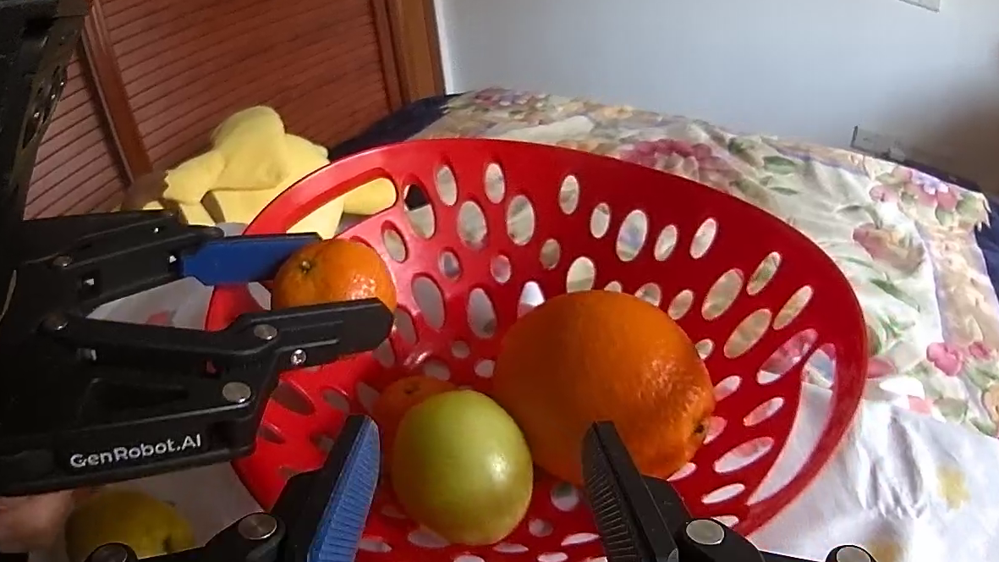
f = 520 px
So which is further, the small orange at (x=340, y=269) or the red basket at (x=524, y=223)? The red basket.
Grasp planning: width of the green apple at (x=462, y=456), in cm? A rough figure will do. 5 cm.
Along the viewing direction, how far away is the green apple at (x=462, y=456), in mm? 160 mm.
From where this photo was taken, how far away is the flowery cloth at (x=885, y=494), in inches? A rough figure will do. 7 in.
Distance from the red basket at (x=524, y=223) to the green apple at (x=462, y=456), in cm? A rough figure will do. 16 cm.
